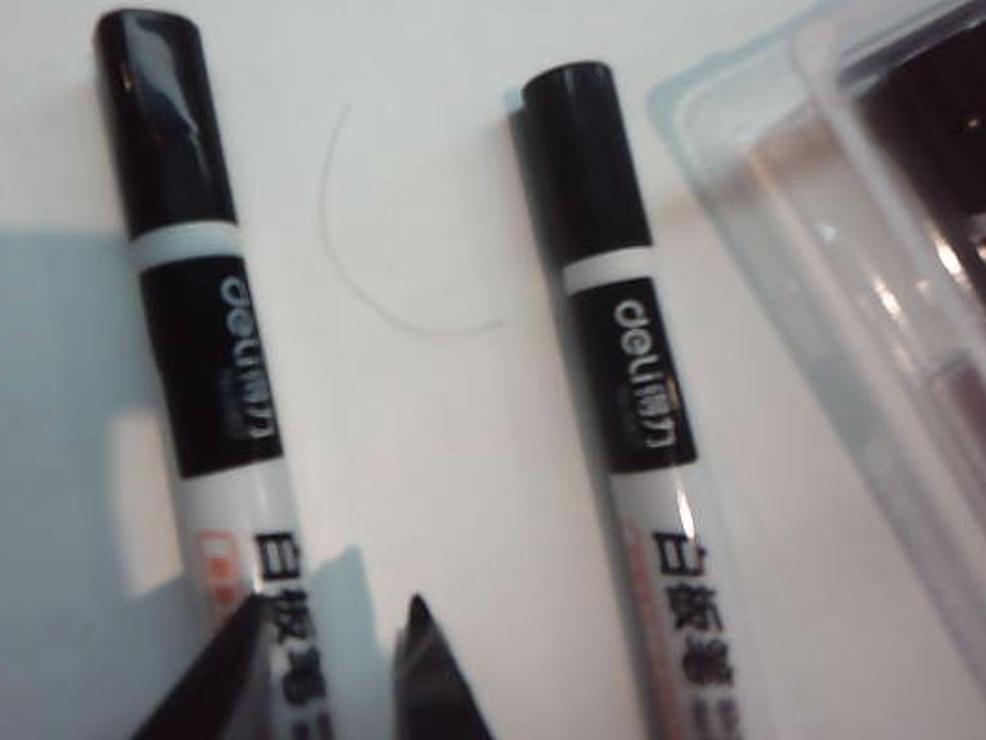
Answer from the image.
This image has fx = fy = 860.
1. how far left or right do the fingers have to go to be in line with the black cap located at (150, 50)
Measure in metres.
left by 0.027
2. Distance and direction, both horizontal and vertical, from the gripper's aim to the marker located at (587, 209), in metres?
right by 0.035 / up by 0.026
3. Check the wrist cam and decide if the hand goes up or down to aim at the black cap located at (150, 50).
up
4. In the approach direction, what's the distance between the fingertips and the marker located at (587, 209), in metres? Digits only.
0.056
